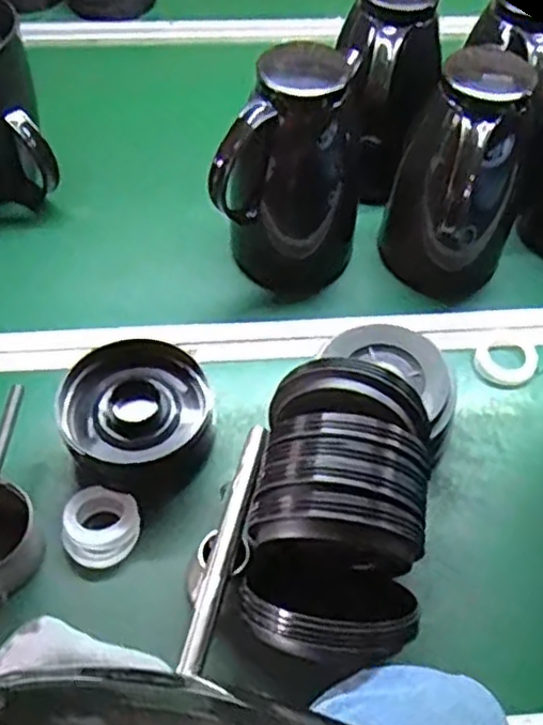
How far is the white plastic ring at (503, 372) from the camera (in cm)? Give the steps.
Edges: (472, 360), (538, 360)
Actual size ≈ 6.3 cm
Size in pixels = 538 - 472 = 66 px
Focal length ≈ 730 px
Distance = focal length · actual size / size in pixels = 730 · 6.3 / 66 = 69.7 cm
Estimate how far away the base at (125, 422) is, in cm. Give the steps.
Edges: (143, 339), (143, 505)
Actual size ≈ 14.1 cm
Size in pixels = 505 - 339 = 166 px
Distance = focal length · actual size / size in pixels = 730 · 14.1 / 166 = 62.0 cm
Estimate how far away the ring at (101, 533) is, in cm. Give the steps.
Edges: (100, 486), (100, 570)
Actual size ≈ 6.7 cm
Size in pixels = 570 - 486 = 84 px
Distance = focal length · actual size / size in pixels = 730 · 6.7 / 84 = 58.2 cm
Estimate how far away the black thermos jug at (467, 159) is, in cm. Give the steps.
Edges: (505, 50), (422, 294)
Actual size ≈ 25.1 cm
Size in pixels = √((505 - 422)² + (294 - 50)²) = 258 px
Distance = focal length · actual size / size in pixels = 730 · 25.1 / 258 = 71.0 cm
